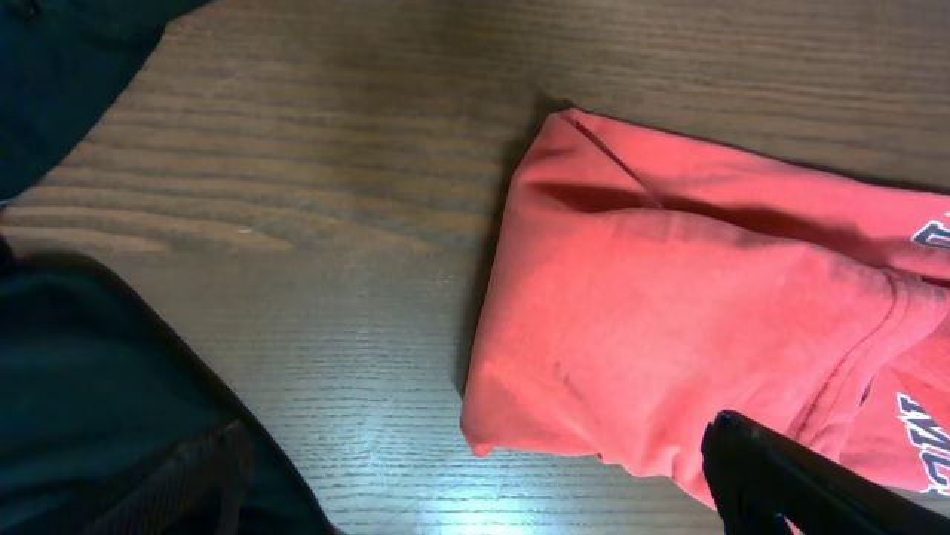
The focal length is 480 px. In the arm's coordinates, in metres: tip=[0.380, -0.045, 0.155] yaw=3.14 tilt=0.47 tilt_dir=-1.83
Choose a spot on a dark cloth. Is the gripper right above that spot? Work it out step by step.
Dark cloth: pixel (77, 43)
Spot straight below the gripper: (437, 328)
Error right in the image ≈ -0.170 m
Error up in the image ≈ 0.137 m
Image right, in the arm's axes = (cos(yaw), sin(yaw)) = (cos(3.14), sin(3.14)) = (-1.000, 0.002)
Image up, in the arm's axes = (-sin(yaw), cos(yaw)) = (-0.002, -1.000)
Move = error right × image right + error up × image up = -0.170 × (-1.000, 0.002) + 0.137 × (-0.002, -1.000) = (0.170, -0.137) m
Goal = tip + move = (0.380, -0.045) + (0.170, -0.137) = (0.550, -0.182) m
Distance to move = √(0.170² + (-0.137)²) = 0.218 m
Lined up (within 0.02 m)? 0.218 ≥ 0.02, so no
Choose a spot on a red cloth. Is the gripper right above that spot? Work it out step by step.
Red cloth: pixel (720, 280)
Spot straight below the gripper: (437, 328)
Error right in the image ≈ 0.132 m
Error up in the image ≈ 0.028 m
Image right, in the arm's axes = (cos(yaw), sin(yaw)) = (cos(3.14), sin(3.14)) = (-1.000, 0.002)
Image up, in the arm's axes = (-sin(yaw), cos(yaw)) = (-0.002, -1.000)
Move = error right × image right + error up × image up = 0.132 × (-1.000, 0.002) + 0.028 × (-0.002, -1.000) = (-0.132, -0.028) m
Goal = tip + move = (0.380, -0.045) + (-0.132, -0.028) = (0.248, -0.073) m
Distance to move = √((-0.132)² + (-0.028)²) = 0.135 m
Lined up (within 0.02 m)? 0.135 ≥ 0.02, so no
